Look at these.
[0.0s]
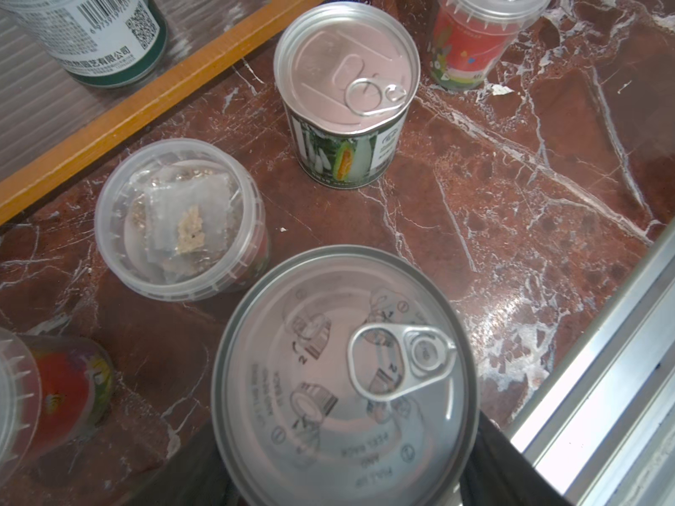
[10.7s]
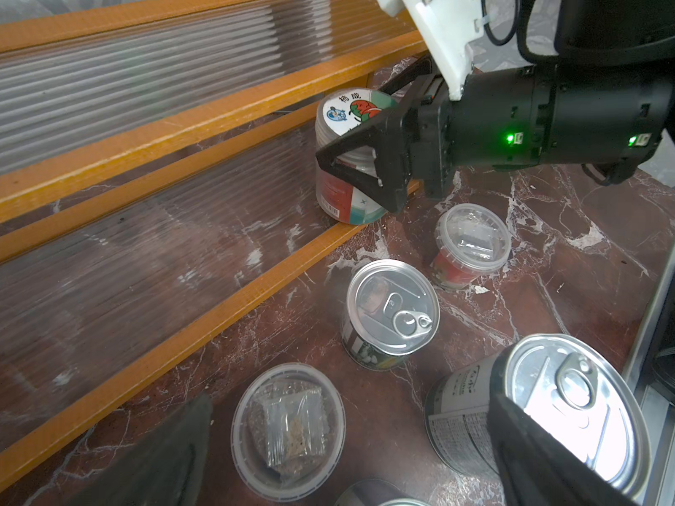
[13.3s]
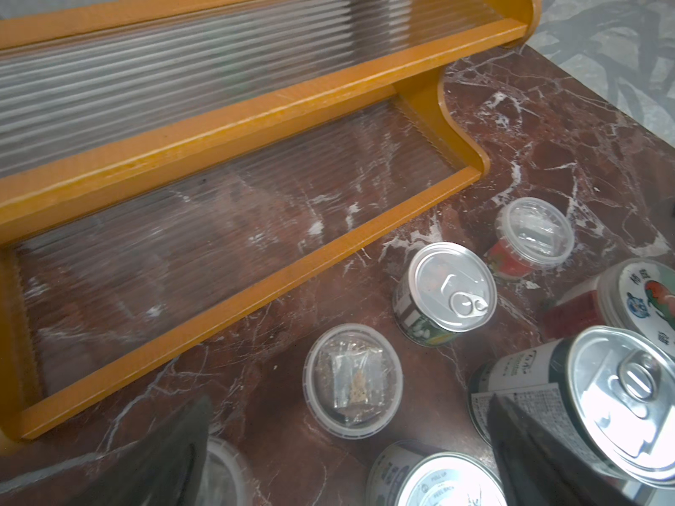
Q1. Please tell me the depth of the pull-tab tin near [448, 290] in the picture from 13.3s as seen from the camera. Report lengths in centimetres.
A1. 23.8 centimeters.

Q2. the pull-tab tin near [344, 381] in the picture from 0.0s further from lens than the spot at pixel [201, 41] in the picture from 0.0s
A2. No.

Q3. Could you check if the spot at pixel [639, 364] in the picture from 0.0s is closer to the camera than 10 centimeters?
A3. No.

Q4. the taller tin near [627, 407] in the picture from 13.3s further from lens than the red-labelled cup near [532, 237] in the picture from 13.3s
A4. No.

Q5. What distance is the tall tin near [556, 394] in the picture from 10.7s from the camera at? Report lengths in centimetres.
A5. 15.0 centimeters.

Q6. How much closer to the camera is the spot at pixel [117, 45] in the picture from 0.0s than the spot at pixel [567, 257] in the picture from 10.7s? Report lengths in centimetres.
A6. 17.0 centimeters.

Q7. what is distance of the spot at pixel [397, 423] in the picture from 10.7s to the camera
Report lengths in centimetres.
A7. 24.0 centimeters.

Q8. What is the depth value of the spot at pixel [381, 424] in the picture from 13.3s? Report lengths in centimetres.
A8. 18.6 centimeters.

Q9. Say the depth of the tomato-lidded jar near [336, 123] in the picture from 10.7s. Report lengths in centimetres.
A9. 22.7 centimeters.

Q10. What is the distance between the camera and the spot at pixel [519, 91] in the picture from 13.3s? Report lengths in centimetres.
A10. 46.9 centimeters.

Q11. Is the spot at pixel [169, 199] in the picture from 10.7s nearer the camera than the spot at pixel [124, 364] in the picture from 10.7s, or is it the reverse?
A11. The spot at pixel [124, 364] in the picture from 10.7s.

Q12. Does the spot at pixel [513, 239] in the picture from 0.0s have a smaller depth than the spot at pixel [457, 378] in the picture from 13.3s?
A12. Yes.

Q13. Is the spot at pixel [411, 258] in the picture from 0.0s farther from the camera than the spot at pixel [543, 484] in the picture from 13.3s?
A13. Yes.

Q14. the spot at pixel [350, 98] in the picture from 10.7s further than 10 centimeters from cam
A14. Yes.

